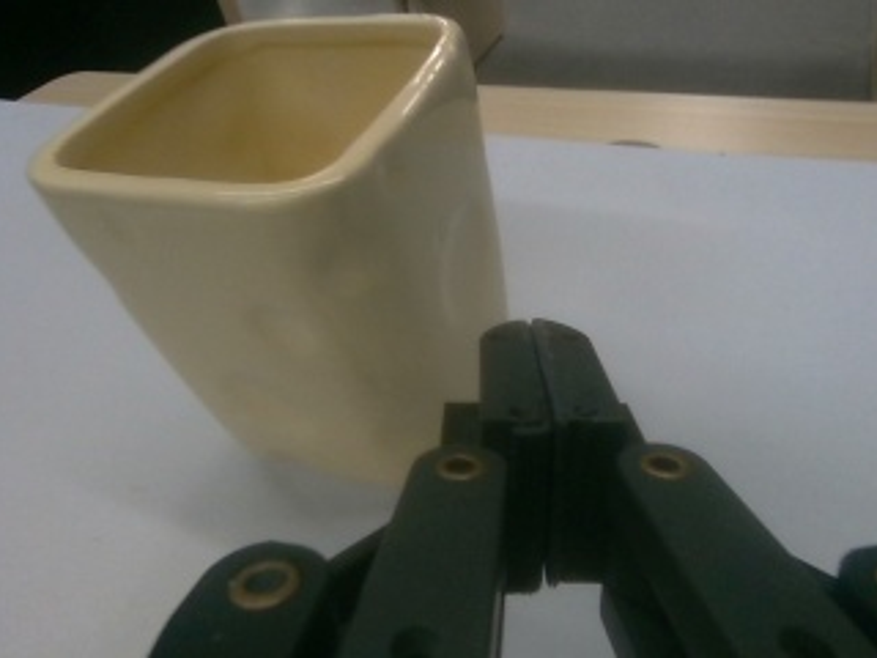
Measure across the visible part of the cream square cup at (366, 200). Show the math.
True size ~ 10.4 cm
Endpoints: (166, 355), (476, 115)
Size in pixels = sqrt((476 - 166)**2 + (355 - 115)**2) = 392 px
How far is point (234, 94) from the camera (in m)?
0.171
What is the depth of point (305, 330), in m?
0.133
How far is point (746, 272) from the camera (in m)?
0.233
